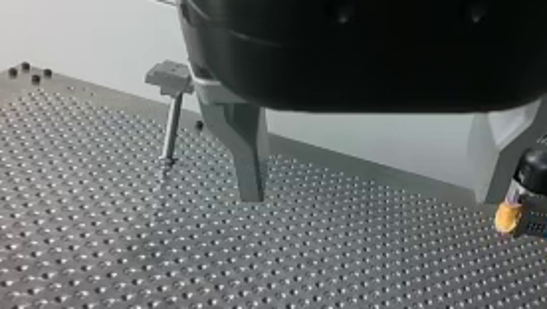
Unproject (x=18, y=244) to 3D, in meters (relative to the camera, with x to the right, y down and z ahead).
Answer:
(-0.197, 0.070, 0.491)

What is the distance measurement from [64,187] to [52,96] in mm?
220

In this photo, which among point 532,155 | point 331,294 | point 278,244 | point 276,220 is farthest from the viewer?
point 276,220

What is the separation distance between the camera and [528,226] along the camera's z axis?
495mm

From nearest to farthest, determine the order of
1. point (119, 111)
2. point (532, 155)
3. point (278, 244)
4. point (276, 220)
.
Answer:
point (532, 155) → point (278, 244) → point (276, 220) → point (119, 111)

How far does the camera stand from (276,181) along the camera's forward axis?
68.7 centimetres

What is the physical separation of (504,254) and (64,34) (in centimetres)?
99.1

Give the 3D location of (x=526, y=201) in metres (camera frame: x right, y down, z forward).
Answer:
(0.215, 0.040, 0.498)

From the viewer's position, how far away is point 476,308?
0.543 meters

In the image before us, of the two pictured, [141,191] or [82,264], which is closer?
[82,264]

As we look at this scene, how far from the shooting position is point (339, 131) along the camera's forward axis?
124.3cm

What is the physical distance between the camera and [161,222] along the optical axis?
56.0 cm

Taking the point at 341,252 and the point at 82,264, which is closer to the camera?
the point at 82,264

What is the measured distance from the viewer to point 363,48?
3.40 inches

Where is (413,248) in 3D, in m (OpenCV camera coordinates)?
(0.145, 0.098, 0.615)

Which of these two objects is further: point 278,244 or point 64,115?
point 64,115

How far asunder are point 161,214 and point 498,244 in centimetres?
37.3

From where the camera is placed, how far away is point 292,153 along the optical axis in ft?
2.510

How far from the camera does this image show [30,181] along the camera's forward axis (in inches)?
22.76

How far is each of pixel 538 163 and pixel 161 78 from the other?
1.134 feet

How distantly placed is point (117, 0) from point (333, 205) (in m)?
0.778

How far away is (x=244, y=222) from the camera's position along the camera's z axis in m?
0.590

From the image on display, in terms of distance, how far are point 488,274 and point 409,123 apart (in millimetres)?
637
